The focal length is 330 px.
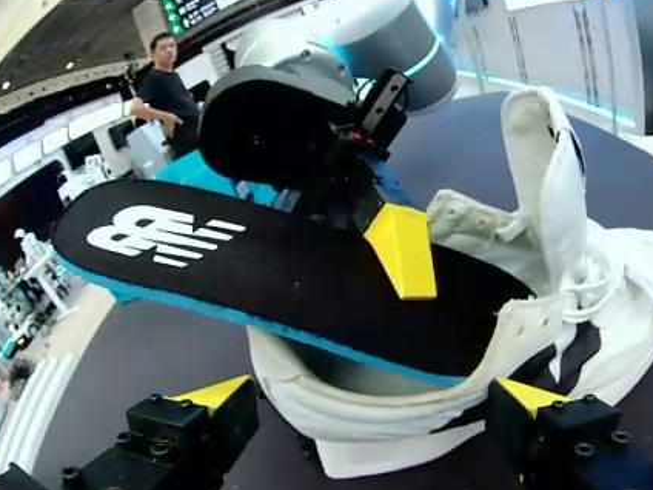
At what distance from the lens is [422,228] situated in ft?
0.45

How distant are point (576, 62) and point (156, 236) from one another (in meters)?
4.17

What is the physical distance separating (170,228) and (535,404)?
5.22 inches

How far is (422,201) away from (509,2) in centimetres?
473.6

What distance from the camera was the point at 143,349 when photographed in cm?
36.9

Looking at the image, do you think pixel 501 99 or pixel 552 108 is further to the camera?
pixel 501 99

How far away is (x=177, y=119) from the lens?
6.324 ft

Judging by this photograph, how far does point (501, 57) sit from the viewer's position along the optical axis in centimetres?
382.0

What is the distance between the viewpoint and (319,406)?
0.12 meters

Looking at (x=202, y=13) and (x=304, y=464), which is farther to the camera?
(x=202, y=13)

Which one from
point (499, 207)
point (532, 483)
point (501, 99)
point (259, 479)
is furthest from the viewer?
point (501, 99)

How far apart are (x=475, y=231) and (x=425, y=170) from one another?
0.36 metres

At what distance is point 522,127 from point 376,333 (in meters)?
0.11

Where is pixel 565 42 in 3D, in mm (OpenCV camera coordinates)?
(2600, -2408, 2426)

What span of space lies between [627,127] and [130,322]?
339.3 cm

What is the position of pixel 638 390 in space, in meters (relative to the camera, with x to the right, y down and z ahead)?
(0.190, 0.091, 0.116)

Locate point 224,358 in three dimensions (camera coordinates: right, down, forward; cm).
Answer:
(-10.4, 11.0, 29.9)

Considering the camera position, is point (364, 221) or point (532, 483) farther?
point (364, 221)

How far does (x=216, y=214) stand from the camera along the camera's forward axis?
4.92 inches

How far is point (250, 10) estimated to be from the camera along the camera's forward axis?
538.8 centimetres

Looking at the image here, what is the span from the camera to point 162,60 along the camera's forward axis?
5.792 ft

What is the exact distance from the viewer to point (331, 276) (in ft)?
0.40

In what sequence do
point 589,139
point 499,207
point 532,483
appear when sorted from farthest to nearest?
1. point 589,139
2. point 499,207
3. point 532,483
